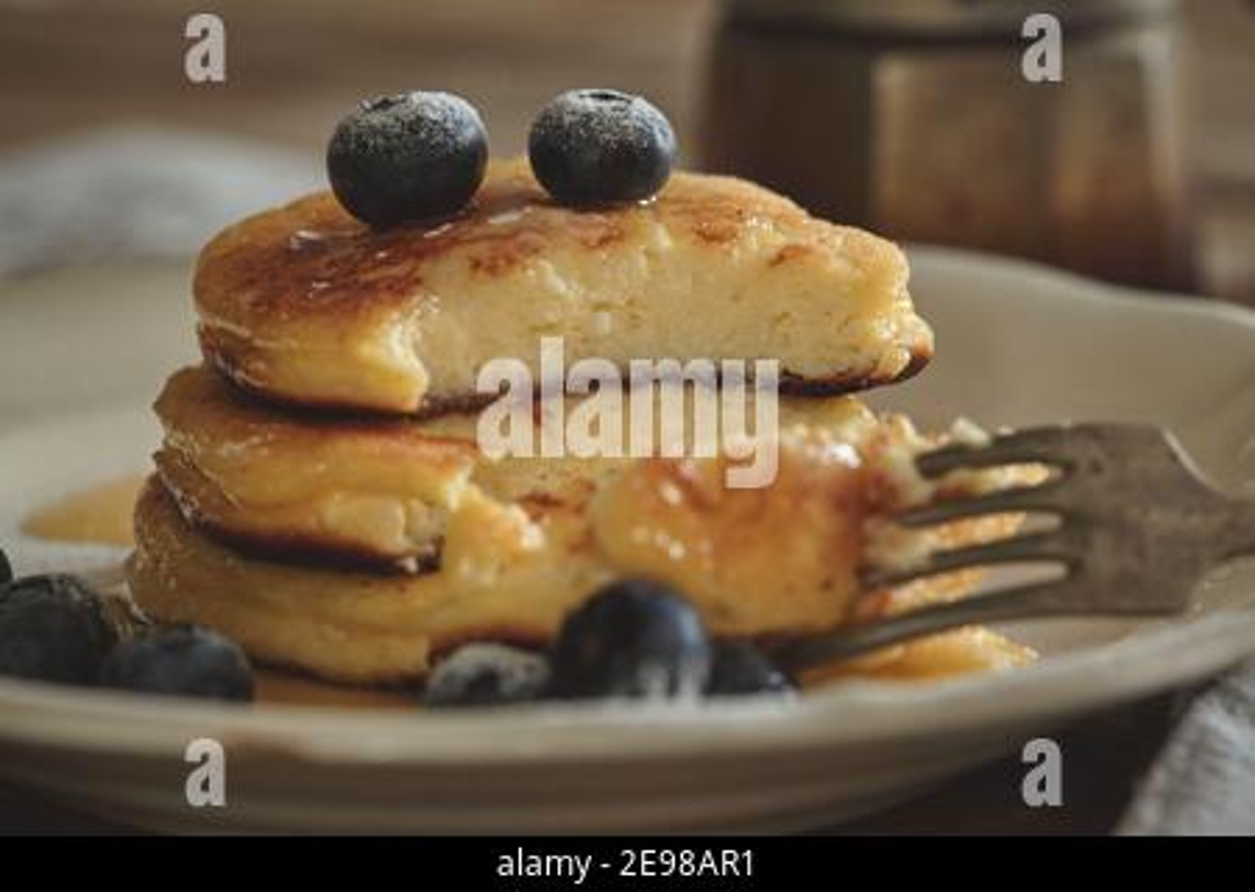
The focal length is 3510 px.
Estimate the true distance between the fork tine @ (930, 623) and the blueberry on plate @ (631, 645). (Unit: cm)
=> 3.2 cm
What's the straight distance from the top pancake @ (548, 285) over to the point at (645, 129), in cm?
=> 2.0 cm
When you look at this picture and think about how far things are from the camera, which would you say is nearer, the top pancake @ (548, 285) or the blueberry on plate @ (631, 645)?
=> The blueberry on plate
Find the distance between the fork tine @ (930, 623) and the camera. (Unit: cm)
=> 32.4 cm
